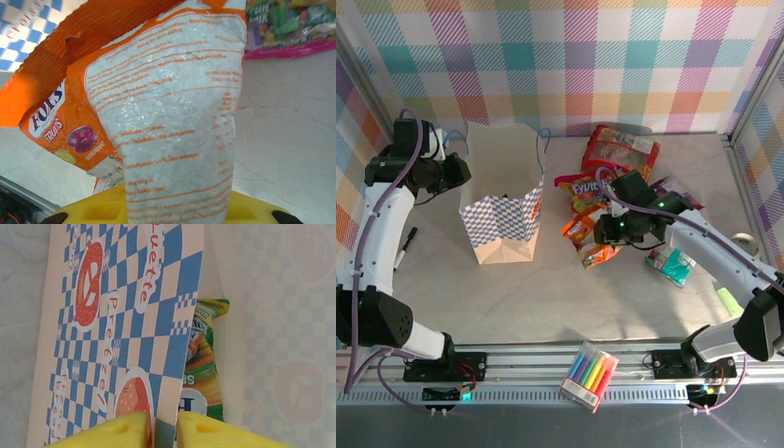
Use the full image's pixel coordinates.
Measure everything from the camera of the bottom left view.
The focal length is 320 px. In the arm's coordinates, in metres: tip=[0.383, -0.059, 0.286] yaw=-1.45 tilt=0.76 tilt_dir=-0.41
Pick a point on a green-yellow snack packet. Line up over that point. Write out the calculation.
Green-yellow snack packet: pixel (204, 355)
Spot straight below the gripper: (163, 429)
Gap right in the image ~ 0.139 m
Gap up in the image ~ 0.030 m
Image right, in the arm's axes = (cos(yaw), sin(yaw)) = (cos(-1.45), sin(-1.45)) = (0.121, -0.993)
Image up, in the arm's axes = (-sin(yaw), cos(yaw)) = (0.993, 0.121)
Move = gap right * image right + gap up * image up = 0.139 * (0.121, -0.993) + 0.030 * (0.993, 0.121) = (0.047, -0.134) m
Goal = tip + move = (0.383, -0.059) + (0.047, -0.134) = (0.430, -0.193) m
Length of the move = sqrt(0.047**2 + (-0.134)**2) = 0.142 m
Lined up before the move (within 0.02 m)? 0.142 >= 0.02, so no
